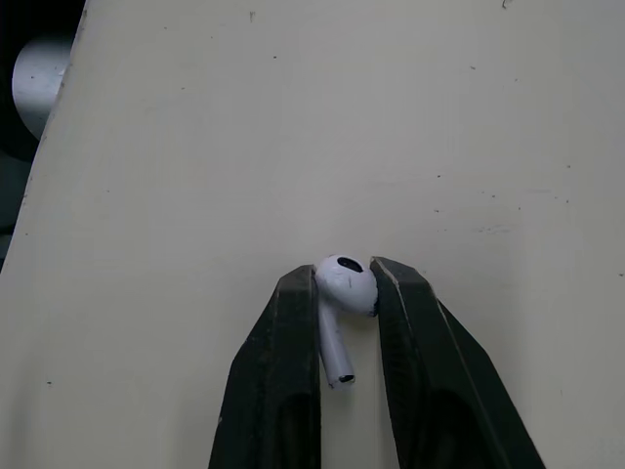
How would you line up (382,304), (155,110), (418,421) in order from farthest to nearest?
(155,110) > (382,304) > (418,421)

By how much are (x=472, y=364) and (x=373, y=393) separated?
0.119ft

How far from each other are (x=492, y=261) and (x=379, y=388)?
4.6 cm

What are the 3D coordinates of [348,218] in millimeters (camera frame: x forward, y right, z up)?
(107, 9, 5)

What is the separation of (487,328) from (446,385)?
0.046m

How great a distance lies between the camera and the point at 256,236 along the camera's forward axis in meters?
0.107

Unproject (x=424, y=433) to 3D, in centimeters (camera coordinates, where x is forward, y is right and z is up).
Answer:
(6.4, 1.9, -3.4)

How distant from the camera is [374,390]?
0.094 meters

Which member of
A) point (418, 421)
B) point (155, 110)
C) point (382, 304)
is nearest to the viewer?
point (418, 421)

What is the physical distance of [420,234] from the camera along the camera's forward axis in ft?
0.346

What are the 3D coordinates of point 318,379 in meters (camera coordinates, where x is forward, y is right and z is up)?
(0.064, 0.001, -0.024)

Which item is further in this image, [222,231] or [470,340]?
[222,231]

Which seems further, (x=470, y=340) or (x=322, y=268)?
(x=322, y=268)

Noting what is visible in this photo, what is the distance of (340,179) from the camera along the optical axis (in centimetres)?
10.9

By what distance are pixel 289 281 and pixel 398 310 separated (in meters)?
0.023

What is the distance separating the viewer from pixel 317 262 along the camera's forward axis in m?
0.105

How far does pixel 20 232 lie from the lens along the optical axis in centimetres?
11.2

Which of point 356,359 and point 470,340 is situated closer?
point 470,340

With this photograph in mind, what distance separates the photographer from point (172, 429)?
0.322 feet

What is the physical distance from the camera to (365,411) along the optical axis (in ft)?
0.304

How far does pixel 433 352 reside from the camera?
0.065 m

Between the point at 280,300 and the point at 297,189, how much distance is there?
0.137 feet

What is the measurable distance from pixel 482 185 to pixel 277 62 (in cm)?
7.1
